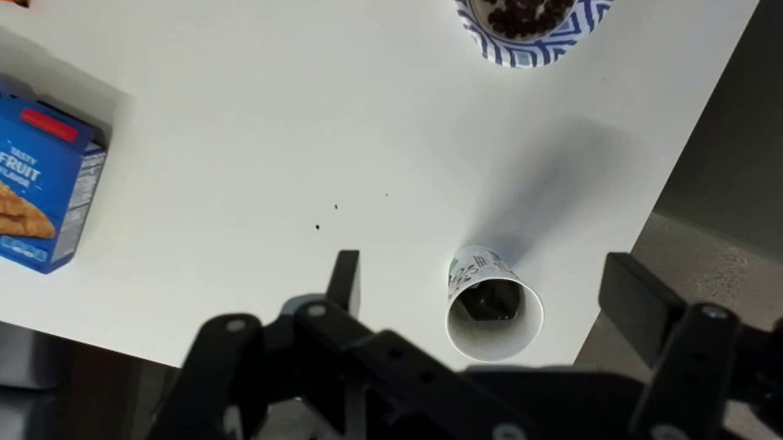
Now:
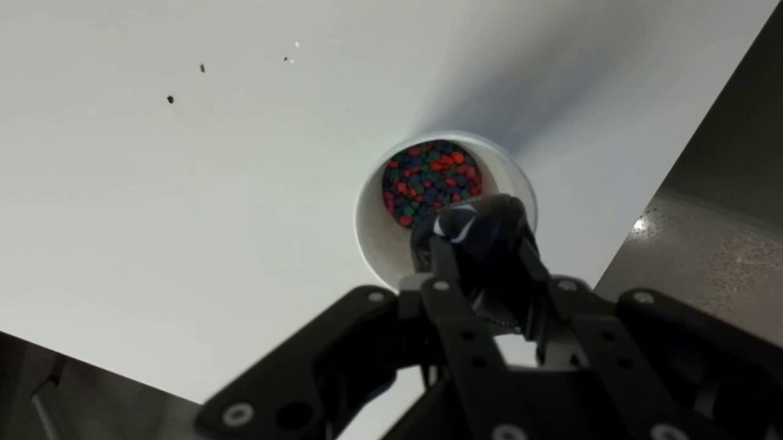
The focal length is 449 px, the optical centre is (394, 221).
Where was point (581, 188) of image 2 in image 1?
[574, 265]
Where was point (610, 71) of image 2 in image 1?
[584, 194]
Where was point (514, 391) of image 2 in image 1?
on the gripper
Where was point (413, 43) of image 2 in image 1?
[457, 191]
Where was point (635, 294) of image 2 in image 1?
on the gripper
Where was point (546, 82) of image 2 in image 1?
[544, 205]
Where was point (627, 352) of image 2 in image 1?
on the gripper
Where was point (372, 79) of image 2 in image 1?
[434, 215]
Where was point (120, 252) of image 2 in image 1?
hidden
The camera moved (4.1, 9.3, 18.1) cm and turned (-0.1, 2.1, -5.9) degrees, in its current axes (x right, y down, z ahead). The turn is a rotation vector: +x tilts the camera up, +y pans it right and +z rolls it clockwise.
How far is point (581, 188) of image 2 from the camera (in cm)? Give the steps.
Same point in image 1: (574, 265)
Lens distortion: small
With the camera's turn undone = (574, 265) rotated by (0.1, -2.1, 5.9) degrees = (550, 281)
Parallax in y = 281 − 188 = 93 px
Pixels from centre = 281 − 221 = 60 px
Depth = (focal length × move down − pixels from centre × move ahead) / parallax = (449 × 9.3 − 60 × 18.1) / 93 = (4175.7 − 1086) / 93 = 3089.7 / 93 = 33.2 cm
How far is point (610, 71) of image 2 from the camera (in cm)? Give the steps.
Same point in image 1: (584, 194)
Lens distortion: small
With the camera's turn undone = (584, 194) rotated by (0.1, -2.1, 5.9) degrees = (567, 212)
Parallax in y = 212 − 71 = 141 px
Pixels from centre = 212 − 221 = -9 px
Depth = (focal length × move down − pixels from centre × move ahead) / parallax = (449 × 9.3 − (-9) × 18.1) / 141 = (4175.7 − (-162.9)) / 141 = 4338.6 / 141 = 30.8 cm
